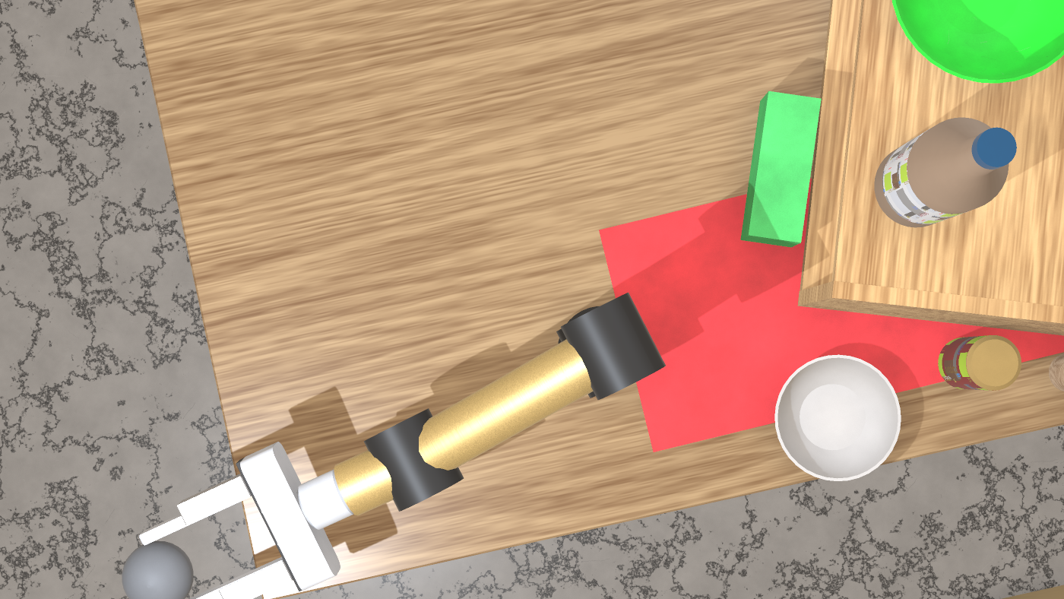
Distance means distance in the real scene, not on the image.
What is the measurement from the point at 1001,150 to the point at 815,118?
466 millimetres

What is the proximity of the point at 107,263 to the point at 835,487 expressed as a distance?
1.150 metres

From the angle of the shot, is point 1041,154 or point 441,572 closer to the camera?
point 1041,154

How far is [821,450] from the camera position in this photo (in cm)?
193.2

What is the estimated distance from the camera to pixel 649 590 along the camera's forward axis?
9.327 feet

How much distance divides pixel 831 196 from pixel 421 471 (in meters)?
0.526

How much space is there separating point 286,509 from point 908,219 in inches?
24.61

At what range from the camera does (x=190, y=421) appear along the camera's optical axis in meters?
2.853

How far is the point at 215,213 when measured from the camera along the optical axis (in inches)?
76.70

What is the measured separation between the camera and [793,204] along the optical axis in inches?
73.83

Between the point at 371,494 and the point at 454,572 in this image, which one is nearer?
the point at 371,494

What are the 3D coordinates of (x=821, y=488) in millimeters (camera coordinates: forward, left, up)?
(2848, -437, -284)

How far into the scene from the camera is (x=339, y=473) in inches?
68.87

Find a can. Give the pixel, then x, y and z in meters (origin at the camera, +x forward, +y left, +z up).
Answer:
(980, 362), at (1.807, -0.428, -0.061)

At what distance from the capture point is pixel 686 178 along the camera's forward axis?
1.949 meters

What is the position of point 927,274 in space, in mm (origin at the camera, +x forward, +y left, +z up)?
(1720, -360, 22)

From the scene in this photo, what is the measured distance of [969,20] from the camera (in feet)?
5.659

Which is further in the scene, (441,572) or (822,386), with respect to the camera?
(441,572)

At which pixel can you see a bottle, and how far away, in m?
(944, 172), 1.505 m
